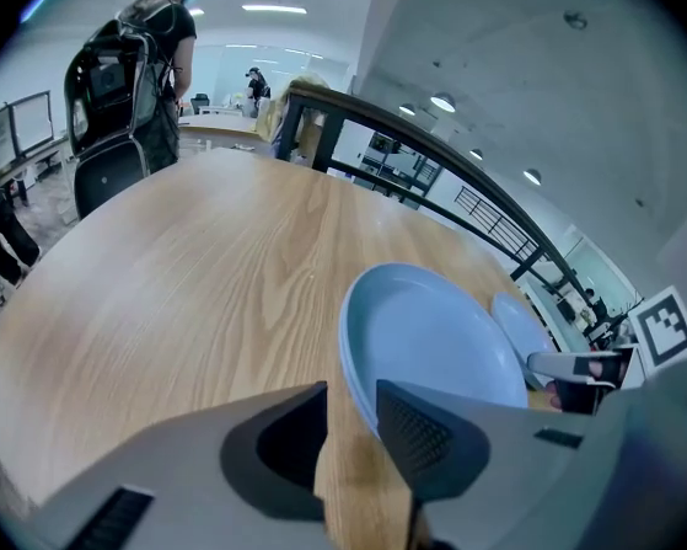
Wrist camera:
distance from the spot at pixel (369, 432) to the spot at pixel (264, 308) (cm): 14.4
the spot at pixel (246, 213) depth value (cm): 27.3
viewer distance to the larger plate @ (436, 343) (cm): 17.4
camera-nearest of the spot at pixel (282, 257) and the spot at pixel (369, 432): spot at pixel (369, 432)
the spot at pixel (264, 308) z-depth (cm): 17.0
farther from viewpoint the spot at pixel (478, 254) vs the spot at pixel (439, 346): spot at pixel (478, 254)
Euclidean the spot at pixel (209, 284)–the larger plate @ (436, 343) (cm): 24.3
